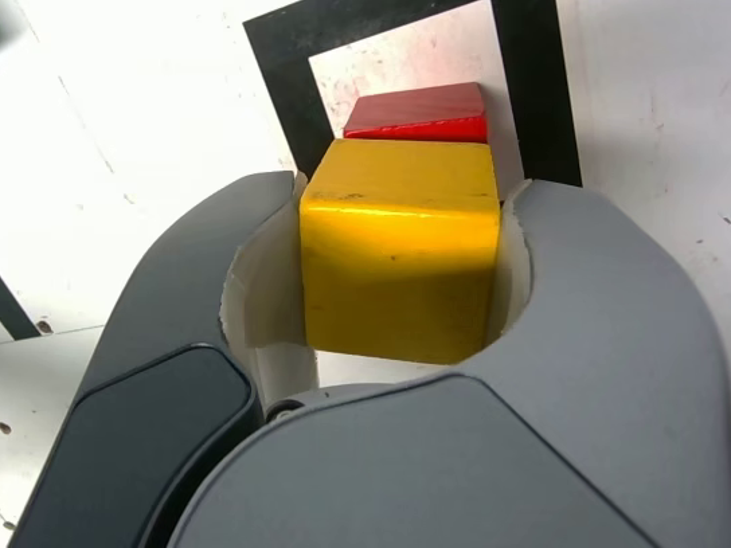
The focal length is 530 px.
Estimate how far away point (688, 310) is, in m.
0.069
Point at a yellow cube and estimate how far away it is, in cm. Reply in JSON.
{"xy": [401, 245], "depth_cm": 10.7}
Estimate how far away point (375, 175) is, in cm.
11.8
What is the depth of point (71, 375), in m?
0.290
